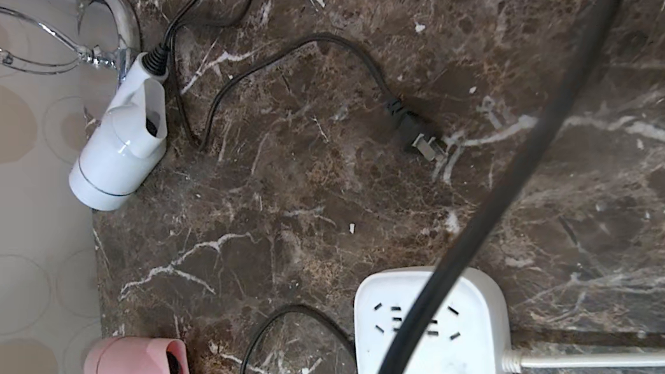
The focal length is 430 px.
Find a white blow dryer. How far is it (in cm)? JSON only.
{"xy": [124, 149], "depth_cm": 43.8}
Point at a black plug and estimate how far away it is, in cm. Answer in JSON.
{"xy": [421, 138], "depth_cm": 26.0}
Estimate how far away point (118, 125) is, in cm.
43.3
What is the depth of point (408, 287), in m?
0.26
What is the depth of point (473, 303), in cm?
23.6
